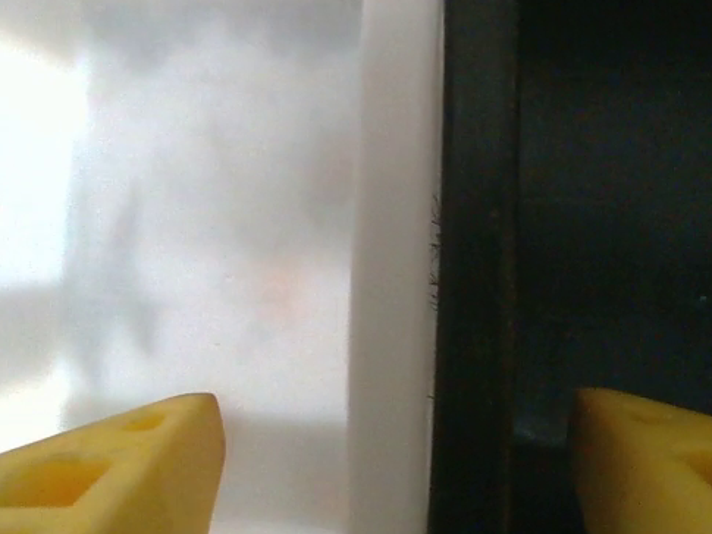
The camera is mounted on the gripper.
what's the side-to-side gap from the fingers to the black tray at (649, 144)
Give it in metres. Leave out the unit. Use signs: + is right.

0.064

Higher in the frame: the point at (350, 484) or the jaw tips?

the jaw tips

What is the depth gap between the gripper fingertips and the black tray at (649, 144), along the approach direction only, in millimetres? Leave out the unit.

65

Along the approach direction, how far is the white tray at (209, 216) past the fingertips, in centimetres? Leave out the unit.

7.3

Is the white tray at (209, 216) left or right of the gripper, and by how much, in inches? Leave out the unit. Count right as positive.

-2.0

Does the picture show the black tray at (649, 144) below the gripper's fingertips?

no

